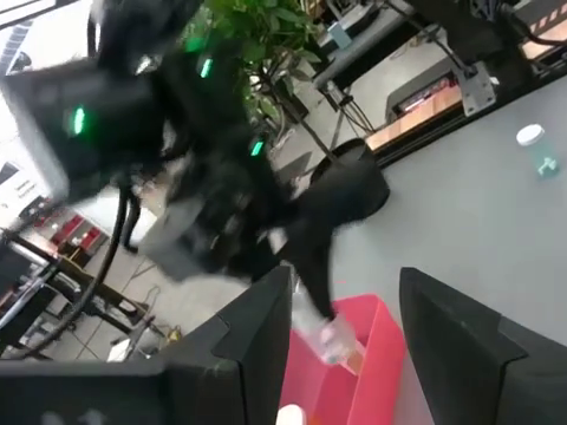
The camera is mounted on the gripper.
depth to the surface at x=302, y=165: 3.44 meters
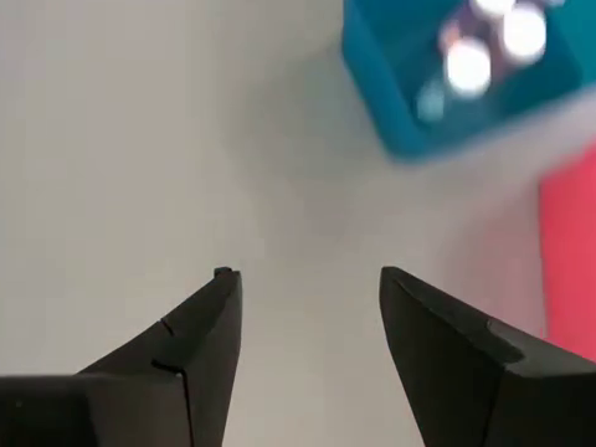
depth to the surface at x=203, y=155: 0.28 meters
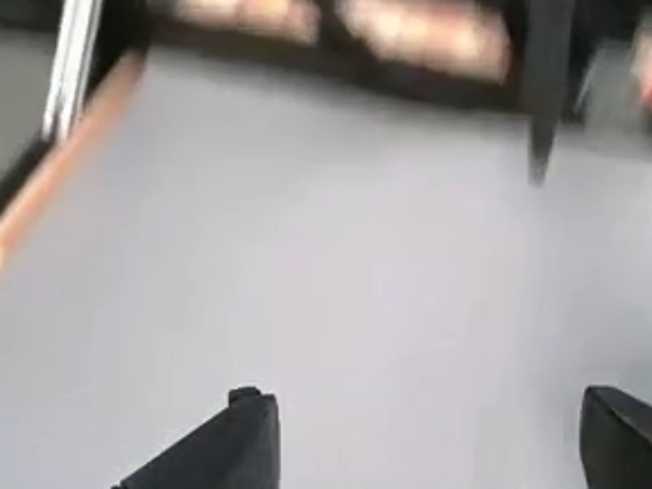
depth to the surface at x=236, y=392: 0.41 meters
